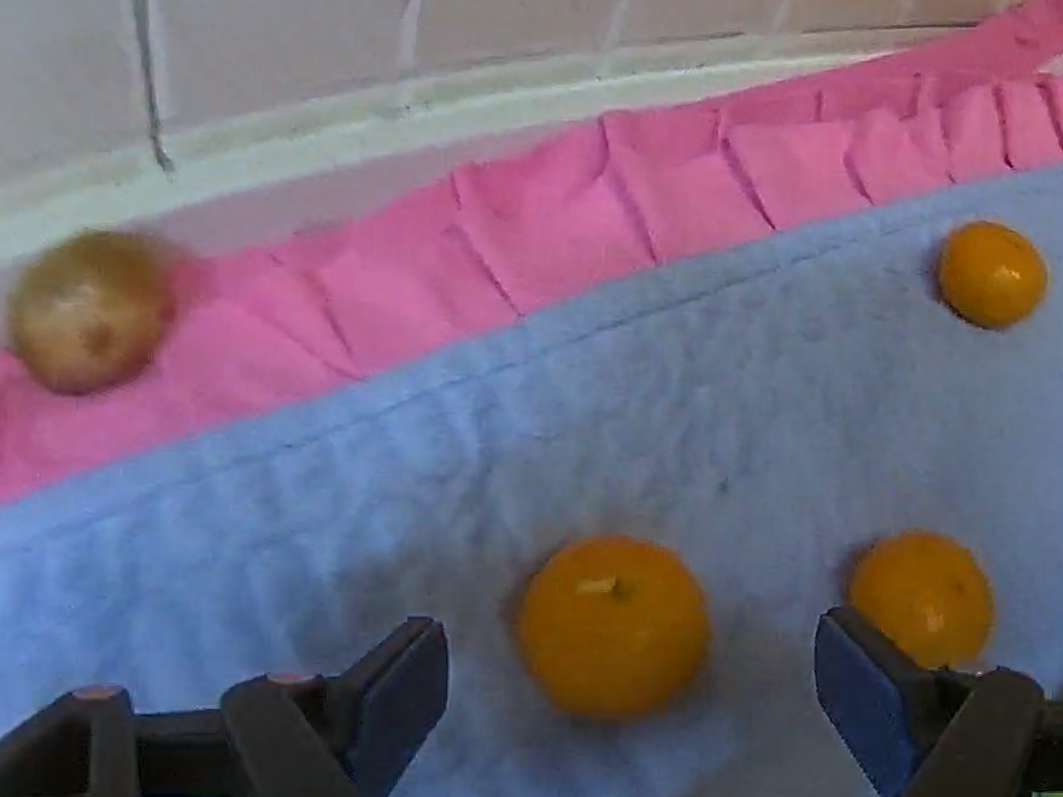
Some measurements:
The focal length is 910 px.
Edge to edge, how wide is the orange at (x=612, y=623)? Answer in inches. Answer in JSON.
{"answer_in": 1.6}
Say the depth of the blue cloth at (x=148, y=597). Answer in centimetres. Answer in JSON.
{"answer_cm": 17.6}
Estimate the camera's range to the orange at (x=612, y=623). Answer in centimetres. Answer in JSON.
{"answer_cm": 17.5}
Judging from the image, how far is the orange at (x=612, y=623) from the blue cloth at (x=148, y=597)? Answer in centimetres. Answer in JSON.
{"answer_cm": 10.2}
